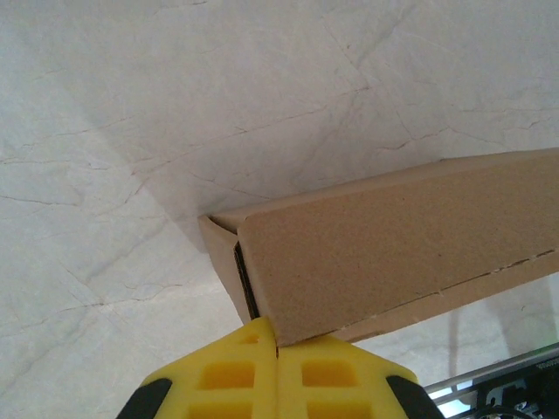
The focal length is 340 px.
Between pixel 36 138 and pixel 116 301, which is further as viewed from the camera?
pixel 116 301

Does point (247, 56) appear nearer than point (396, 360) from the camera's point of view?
Yes

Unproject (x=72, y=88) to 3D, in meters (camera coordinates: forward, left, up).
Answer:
(0.194, 0.115, 0.070)

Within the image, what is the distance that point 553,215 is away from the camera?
0.369 feet

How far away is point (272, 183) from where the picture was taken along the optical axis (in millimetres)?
243

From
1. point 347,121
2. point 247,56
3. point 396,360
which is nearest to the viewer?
point 247,56

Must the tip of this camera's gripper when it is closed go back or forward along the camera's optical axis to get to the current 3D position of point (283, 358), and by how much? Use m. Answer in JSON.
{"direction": "back", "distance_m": 0.023}

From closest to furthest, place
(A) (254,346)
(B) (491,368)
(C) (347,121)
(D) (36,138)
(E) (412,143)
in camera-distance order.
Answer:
(A) (254,346) < (D) (36,138) < (C) (347,121) < (E) (412,143) < (B) (491,368)

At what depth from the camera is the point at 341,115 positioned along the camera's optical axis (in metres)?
0.248

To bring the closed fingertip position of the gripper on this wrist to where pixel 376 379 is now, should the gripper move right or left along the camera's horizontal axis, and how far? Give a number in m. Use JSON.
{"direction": "right", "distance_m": 0.018}

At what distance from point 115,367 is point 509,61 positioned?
0.388 meters

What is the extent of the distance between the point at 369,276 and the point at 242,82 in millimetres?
172

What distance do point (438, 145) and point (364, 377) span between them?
25.9cm

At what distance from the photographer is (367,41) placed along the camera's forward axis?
24.2cm

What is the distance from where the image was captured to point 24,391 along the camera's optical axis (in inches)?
8.71

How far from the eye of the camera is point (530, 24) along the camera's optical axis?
28.1 cm

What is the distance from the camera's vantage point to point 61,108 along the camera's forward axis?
0.639 ft

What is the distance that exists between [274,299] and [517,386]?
1.409ft

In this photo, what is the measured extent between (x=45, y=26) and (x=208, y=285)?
18.1 cm

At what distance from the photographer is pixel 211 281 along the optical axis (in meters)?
0.244

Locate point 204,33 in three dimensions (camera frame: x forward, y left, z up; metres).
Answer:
(0.209, 0.043, 0.109)

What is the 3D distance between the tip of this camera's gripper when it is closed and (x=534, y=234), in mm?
87

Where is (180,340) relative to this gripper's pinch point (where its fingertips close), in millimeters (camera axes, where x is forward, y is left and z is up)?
(153, 69, -58)

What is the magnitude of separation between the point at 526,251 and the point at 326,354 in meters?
0.074

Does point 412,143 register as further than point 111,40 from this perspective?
Yes

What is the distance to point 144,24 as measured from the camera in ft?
0.651

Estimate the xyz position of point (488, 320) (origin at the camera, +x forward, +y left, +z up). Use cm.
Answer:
(34.2, -21.5, -11.1)
